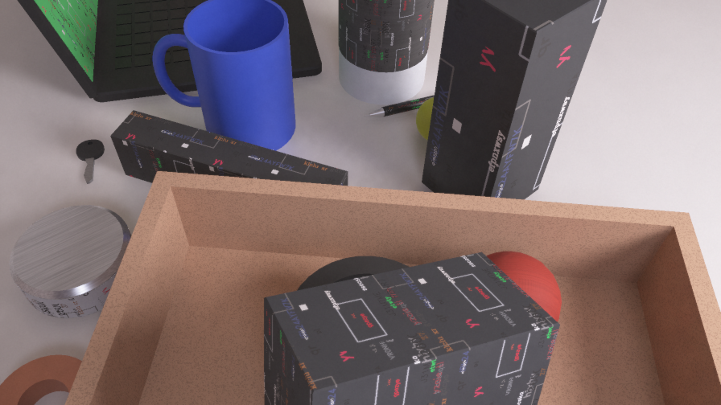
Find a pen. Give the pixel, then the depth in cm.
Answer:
(399, 108), 60.8 cm

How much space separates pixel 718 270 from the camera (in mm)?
505

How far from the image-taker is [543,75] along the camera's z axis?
1.368 feet

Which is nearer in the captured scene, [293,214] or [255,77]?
[293,214]

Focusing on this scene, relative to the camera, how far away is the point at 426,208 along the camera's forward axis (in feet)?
1.46

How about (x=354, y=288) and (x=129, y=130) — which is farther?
(x=129, y=130)

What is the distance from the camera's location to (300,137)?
59.1 cm

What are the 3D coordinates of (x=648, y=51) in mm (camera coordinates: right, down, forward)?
(314, -164, 688)

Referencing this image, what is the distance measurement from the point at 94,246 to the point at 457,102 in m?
0.29

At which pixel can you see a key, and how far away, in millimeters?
(89, 155), 565 millimeters

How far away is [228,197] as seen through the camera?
1.488ft

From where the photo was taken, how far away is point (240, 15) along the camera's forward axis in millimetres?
551

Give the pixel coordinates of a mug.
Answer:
(241, 79)

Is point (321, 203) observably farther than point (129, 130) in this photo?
No

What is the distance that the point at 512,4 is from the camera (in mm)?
391

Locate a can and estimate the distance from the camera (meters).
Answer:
[70,259], 0.455 meters

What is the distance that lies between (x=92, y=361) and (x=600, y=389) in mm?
329

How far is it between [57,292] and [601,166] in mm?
461

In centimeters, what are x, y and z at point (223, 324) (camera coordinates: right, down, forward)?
(-10.0, 8.9, 46.1)

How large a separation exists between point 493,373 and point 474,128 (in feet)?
0.69

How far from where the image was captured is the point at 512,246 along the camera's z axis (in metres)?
0.47
